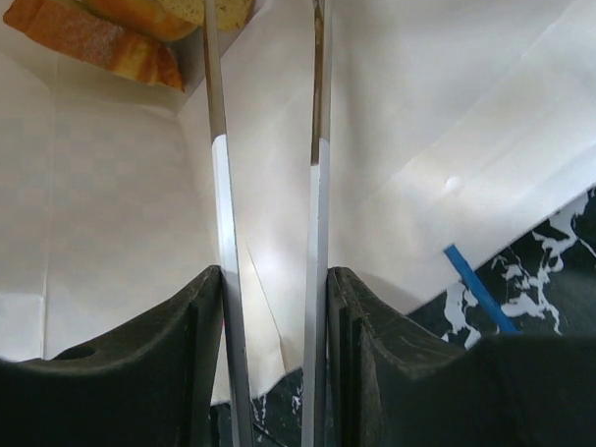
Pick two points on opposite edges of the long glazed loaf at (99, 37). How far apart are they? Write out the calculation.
True size ≈ 2.8 cm
Opposite edges: (89, 62), (107, 20)
Size in the image = sqrt((107 - 89)^2 + (62 - 20)^2) = 46 px
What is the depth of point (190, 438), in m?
0.10
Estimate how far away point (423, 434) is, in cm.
5.5
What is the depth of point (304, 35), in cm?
23.9
